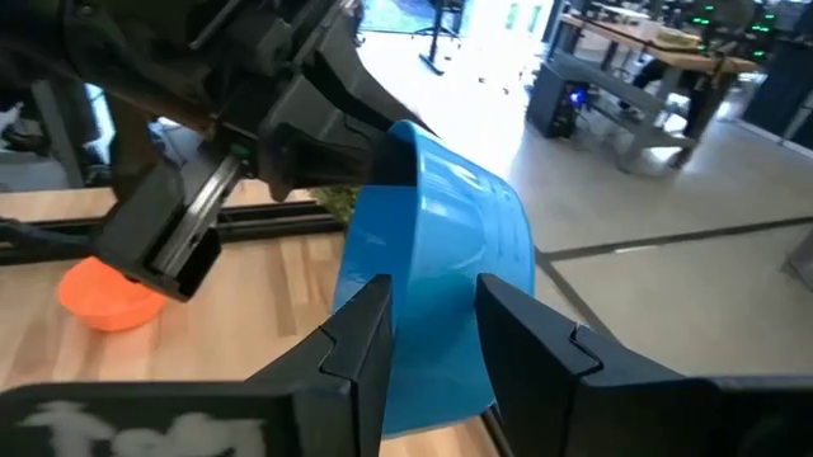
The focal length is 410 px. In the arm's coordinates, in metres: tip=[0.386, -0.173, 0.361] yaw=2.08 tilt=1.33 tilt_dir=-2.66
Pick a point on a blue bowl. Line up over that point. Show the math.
Blue bowl: pixel (438, 232)
Where the gripper would land: (444, 298)
Offset right in the picture ≈ -0.003 m
Offset up in the picture ≈ 0.009 m
Picture right, in the arm's axes = (cos(yaw), sin(yaw)) = (cos(2.08), sin(2.08)) = (-0.487, 0.873)
Picture up, in the arm's axes = (-sin(yaw), cos(yaw)) = (-0.873, -0.487)
Move = offset right × picture right + offset up × picture up = -0.003 × (-0.487, 0.873) + 0.009 × (-0.873, -0.487) = (-0.006, -0.007) m
New position = tip + move = (0.386, -0.173) + (-0.006, -0.007) = (0.380, -0.180) m
Length of the move = √((-0.006)² + (-0.007)²) = 0.009 m
Already lined up (within 0.02 m)? 0.009 < 0.02, so yes
